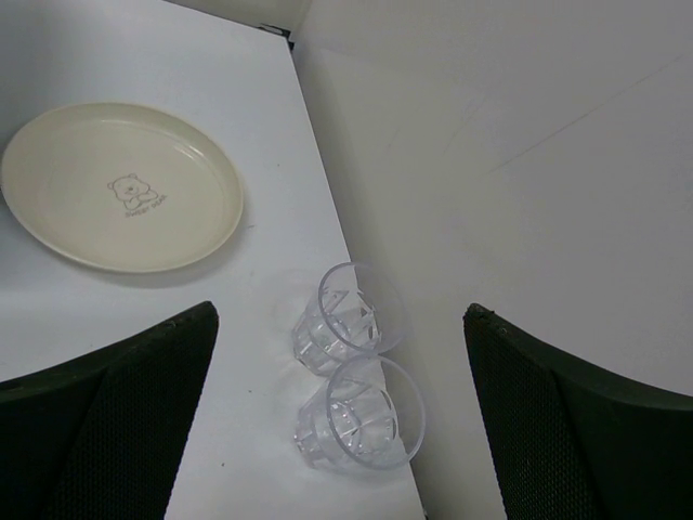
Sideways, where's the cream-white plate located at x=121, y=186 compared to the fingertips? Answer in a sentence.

The lateral move that lines the hand up with the cream-white plate located at x=121, y=186 is 221 millimetres to the left.

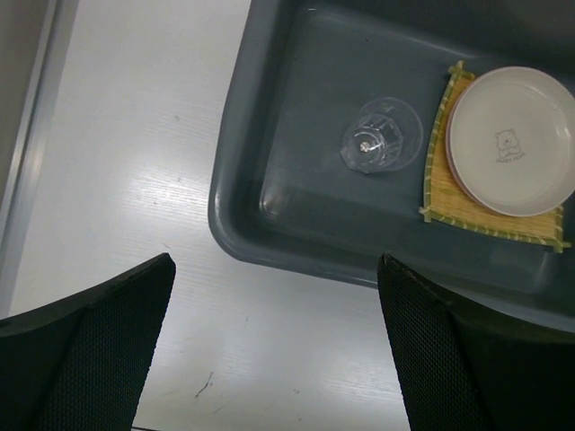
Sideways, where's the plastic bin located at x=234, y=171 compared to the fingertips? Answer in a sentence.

The lateral move that lines the hand up with the plastic bin located at x=234, y=171 is 44 millimetres to the left.

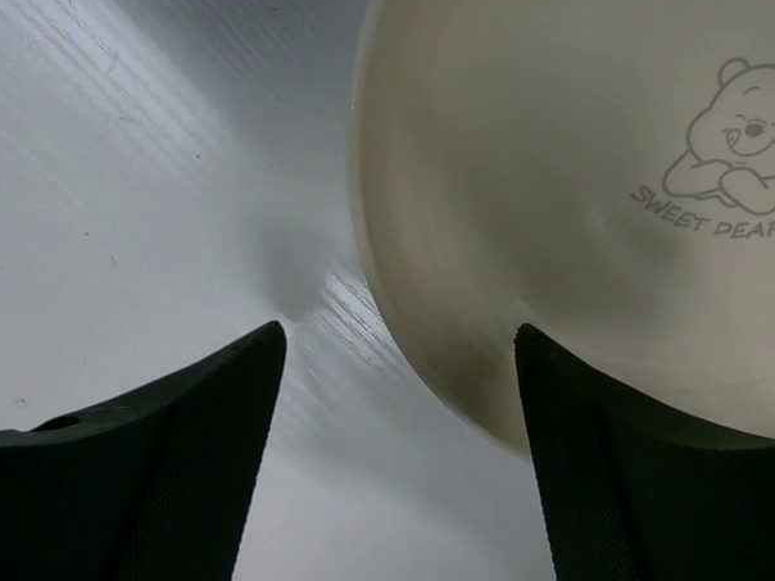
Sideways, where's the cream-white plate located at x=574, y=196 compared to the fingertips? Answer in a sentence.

The lateral move that lines the hand up with the cream-white plate located at x=574, y=196 is 49 millimetres to the right.

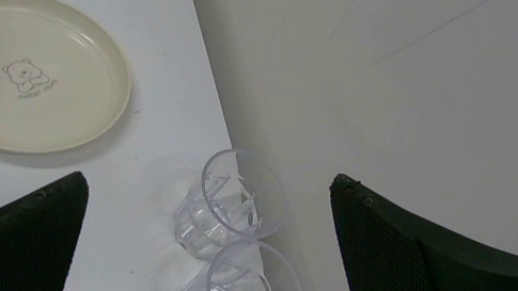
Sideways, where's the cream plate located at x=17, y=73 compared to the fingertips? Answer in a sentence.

The lateral move that lines the hand up with the cream plate located at x=17, y=73 is 203 millimetres to the left.

